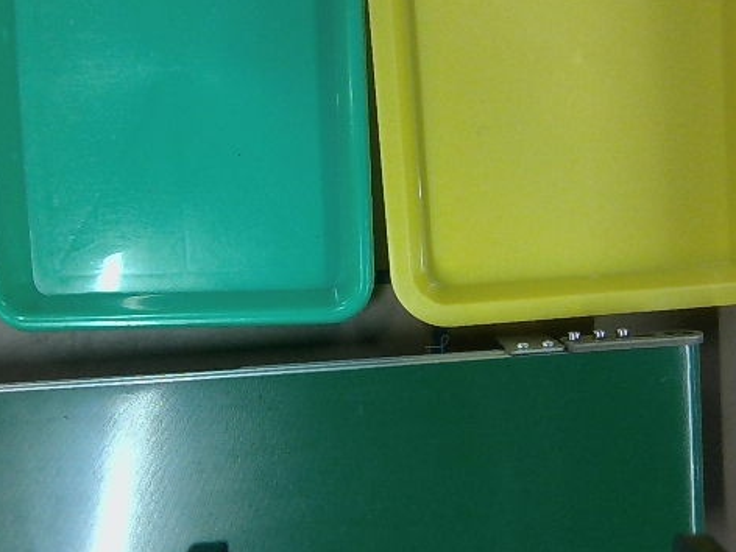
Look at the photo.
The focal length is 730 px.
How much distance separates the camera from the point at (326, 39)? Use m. Approximately 0.478 m.
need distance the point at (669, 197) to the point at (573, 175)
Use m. Approximately 0.066 m.
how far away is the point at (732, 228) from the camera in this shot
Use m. Approximately 0.475 m.
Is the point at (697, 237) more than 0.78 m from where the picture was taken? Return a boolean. False
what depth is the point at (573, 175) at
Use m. Approximately 0.479 m.
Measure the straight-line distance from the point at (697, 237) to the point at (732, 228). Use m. Approximately 0.023 m.
